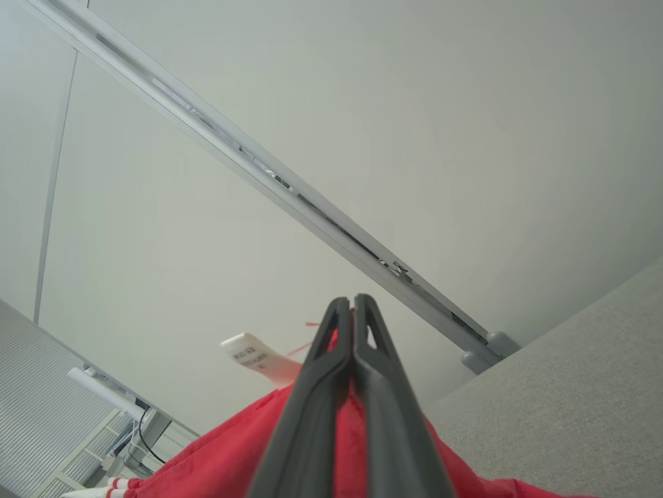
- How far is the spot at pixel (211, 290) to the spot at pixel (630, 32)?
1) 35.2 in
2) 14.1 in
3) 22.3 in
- 1) 35.2 in
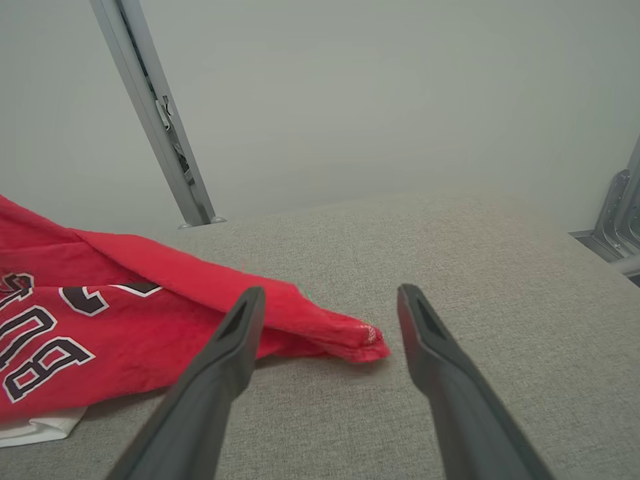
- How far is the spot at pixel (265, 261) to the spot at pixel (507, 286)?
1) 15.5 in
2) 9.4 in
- 2) 9.4 in
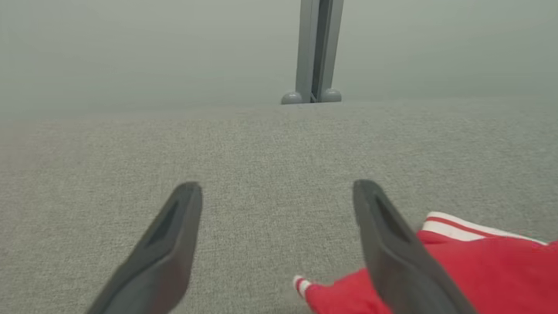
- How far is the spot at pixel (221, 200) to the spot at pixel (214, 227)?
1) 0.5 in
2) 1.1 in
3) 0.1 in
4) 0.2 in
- 2) 1.1 in
